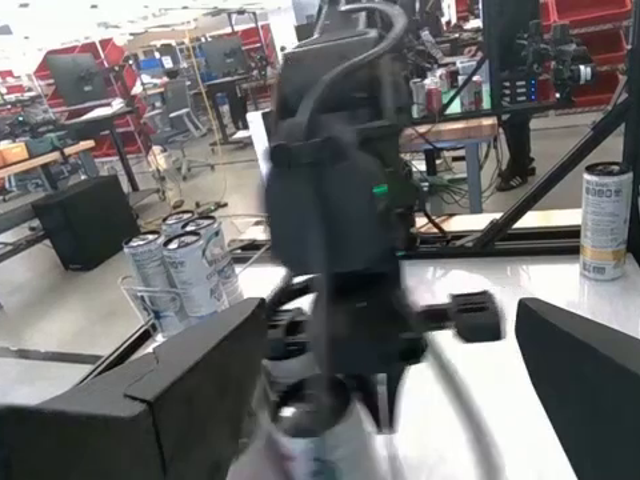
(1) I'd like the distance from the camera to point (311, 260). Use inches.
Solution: 8.4
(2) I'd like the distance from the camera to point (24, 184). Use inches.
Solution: 145.6
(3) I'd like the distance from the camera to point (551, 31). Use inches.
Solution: 67.8
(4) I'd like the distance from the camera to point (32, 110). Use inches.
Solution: 155.1
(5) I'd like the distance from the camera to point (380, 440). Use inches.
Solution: 16.8
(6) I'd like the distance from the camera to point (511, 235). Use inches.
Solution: 28.0
